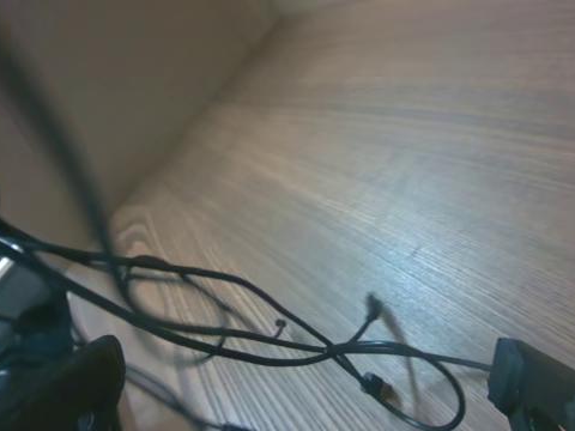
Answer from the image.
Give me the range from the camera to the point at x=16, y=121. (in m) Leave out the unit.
0.775

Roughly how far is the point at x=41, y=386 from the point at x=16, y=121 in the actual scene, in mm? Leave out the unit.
876

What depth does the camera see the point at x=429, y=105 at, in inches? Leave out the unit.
17.3

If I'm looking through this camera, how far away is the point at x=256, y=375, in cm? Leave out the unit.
38.4

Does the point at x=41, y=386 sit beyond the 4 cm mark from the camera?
Yes.

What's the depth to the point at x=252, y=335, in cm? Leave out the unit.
41.9

